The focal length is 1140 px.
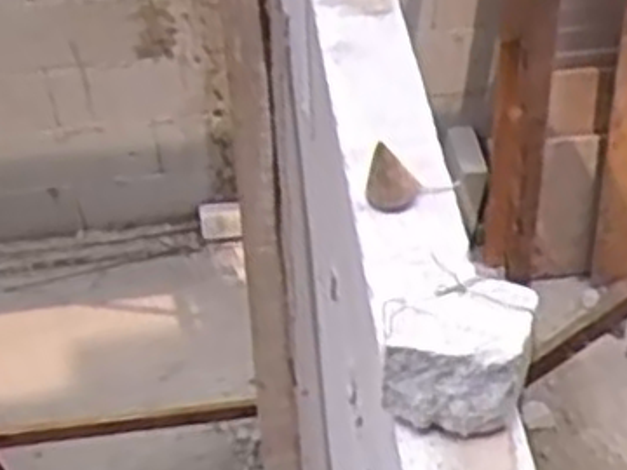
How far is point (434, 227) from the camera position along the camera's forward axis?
0.768 m

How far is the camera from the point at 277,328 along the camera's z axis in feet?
4.245

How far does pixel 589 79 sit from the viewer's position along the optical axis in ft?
9.117

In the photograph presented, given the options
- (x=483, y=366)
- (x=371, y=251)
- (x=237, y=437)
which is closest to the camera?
(x=483, y=366)

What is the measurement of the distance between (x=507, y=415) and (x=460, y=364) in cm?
4.4

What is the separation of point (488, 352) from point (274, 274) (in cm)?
67.0

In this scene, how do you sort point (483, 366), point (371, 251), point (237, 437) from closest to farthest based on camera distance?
point (483, 366)
point (371, 251)
point (237, 437)

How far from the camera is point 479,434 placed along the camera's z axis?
647mm

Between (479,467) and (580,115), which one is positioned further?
(580,115)

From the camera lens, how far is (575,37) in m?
2.643

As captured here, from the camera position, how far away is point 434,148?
831mm

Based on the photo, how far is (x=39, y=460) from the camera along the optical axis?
2666 mm

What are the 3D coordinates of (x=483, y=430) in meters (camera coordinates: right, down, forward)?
(0.096, 0.111, 0.646)

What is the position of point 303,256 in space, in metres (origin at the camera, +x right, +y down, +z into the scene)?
(-0.015, 0.034, 1.776)

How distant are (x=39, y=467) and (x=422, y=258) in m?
2.115

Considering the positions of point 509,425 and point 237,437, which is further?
point 237,437

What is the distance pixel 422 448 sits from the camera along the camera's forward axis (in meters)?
0.645

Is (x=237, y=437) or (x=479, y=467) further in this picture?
(x=237, y=437)

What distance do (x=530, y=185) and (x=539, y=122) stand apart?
0.140m

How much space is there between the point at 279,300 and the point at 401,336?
65.3 centimetres

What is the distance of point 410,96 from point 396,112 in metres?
0.019

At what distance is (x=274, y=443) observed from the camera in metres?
1.306

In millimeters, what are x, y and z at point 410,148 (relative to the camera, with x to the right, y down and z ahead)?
(71, -63, 838)
